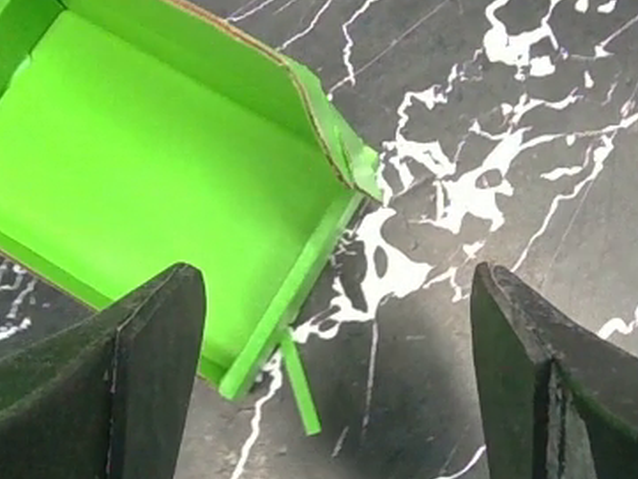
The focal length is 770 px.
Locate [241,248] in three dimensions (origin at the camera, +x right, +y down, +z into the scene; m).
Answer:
(-0.024, 0.002, 0.242)

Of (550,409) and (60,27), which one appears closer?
(550,409)

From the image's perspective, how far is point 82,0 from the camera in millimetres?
225

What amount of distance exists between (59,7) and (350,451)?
174 mm

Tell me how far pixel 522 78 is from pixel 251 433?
140mm

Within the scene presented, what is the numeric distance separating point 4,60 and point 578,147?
18.8 cm

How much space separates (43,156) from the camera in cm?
25.5

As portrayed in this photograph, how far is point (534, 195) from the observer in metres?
0.236

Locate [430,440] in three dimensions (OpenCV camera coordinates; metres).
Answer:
(0.033, 0.060, 0.230)

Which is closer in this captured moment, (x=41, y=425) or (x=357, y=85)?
(x=41, y=425)

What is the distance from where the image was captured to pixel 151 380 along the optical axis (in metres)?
0.114

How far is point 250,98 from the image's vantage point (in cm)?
23.2

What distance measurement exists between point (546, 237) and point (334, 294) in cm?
6.8

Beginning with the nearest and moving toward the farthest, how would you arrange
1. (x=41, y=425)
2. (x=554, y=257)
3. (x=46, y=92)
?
(x=41, y=425) → (x=554, y=257) → (x=46, y=92)

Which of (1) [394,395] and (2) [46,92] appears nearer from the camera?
(1) [394,395]

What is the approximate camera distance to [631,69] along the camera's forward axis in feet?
0.781

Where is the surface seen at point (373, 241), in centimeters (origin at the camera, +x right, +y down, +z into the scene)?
(1.7, 0.0, 24.0)

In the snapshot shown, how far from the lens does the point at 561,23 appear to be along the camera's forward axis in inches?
9.56

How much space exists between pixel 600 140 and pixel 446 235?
0.190 feet

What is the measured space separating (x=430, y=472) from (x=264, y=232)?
0.088 meters

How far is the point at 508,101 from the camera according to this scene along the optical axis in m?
0.241

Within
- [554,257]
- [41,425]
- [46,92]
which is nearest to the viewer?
[41,425]

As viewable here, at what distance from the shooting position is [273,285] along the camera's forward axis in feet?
0.782
